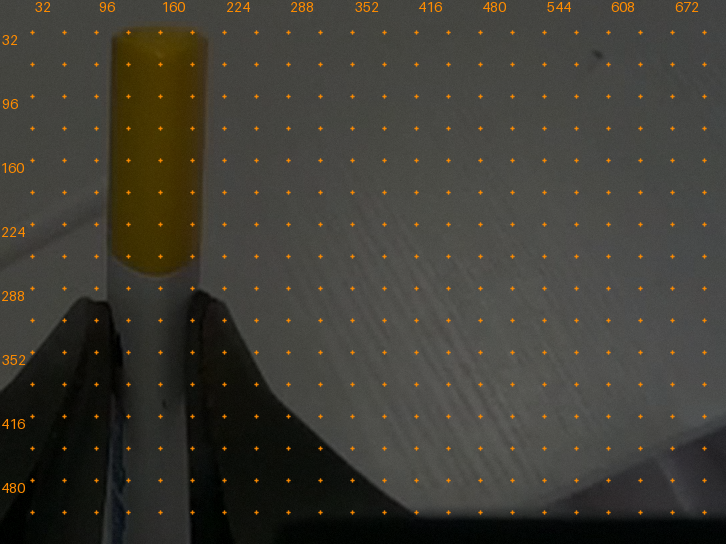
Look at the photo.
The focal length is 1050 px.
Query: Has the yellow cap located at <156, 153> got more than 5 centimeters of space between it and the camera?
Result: yep
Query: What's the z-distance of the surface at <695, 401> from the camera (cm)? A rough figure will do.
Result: approx. 38 centimeters
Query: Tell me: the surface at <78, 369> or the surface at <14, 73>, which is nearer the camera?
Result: the surface at <78, 369>
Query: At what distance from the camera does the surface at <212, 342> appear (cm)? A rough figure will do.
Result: approx. 12 centimeters
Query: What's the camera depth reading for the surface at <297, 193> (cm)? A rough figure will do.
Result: approx. 40 centimeters
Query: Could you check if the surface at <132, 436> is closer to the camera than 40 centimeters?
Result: yep
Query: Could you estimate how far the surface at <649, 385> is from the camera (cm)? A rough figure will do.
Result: approx. 38 centimeters
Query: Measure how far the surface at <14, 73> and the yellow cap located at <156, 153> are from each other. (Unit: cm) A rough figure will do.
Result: approx. 32 centimeters
